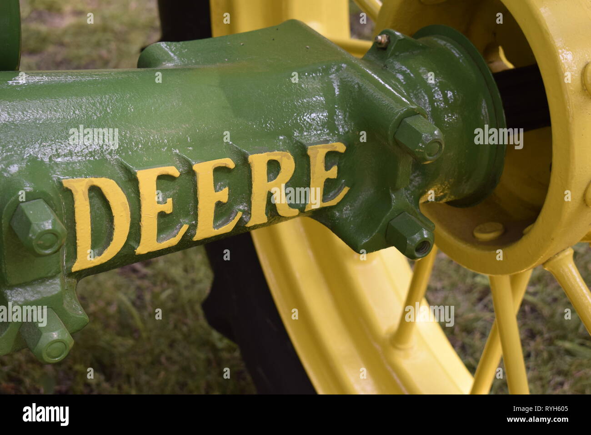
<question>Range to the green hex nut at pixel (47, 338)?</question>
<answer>81.9 cm</answer>
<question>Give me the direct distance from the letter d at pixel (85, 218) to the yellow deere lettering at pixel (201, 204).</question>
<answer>9.6 cm</answer>
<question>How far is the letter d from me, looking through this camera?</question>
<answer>83.3 cm</answer>
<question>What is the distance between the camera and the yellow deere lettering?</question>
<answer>88.3 cm</answer>
